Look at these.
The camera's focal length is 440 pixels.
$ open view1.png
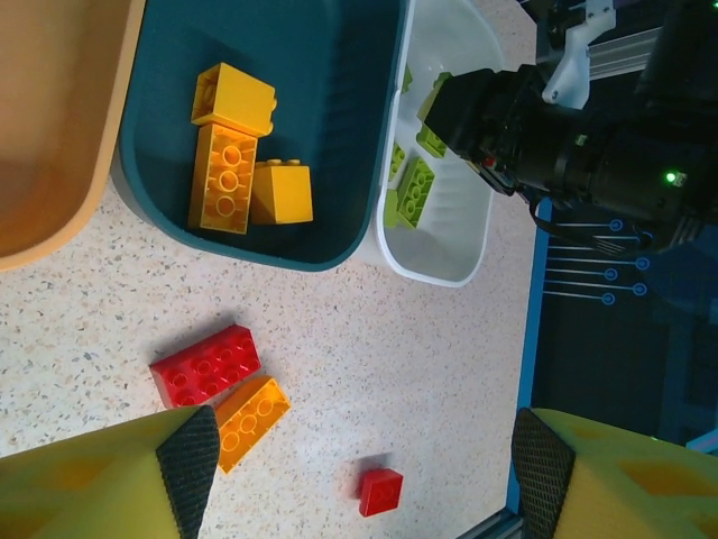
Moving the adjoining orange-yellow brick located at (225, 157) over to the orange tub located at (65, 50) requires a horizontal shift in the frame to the left.
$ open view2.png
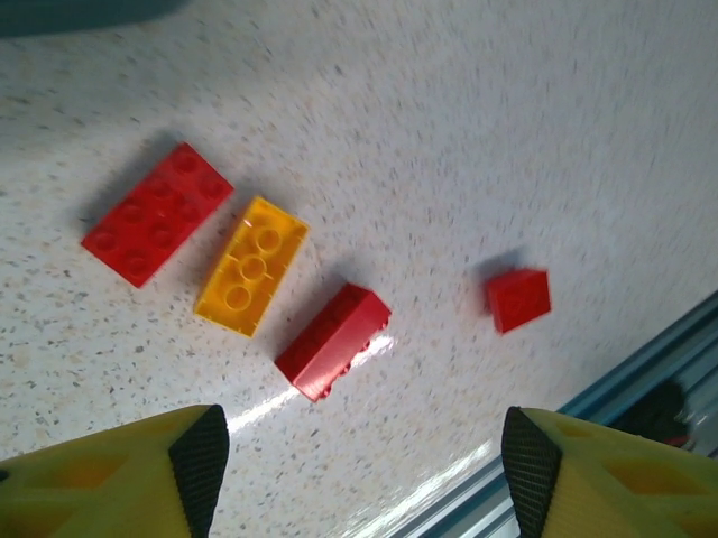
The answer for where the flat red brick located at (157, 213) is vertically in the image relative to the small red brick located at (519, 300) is up.
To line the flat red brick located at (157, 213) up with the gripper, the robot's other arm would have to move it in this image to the right.
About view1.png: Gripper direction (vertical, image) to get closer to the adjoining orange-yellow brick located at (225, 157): up.
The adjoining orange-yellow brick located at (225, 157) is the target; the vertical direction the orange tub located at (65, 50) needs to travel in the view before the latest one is down.
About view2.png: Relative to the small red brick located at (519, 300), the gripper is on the left.
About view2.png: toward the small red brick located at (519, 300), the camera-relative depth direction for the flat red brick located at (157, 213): farther
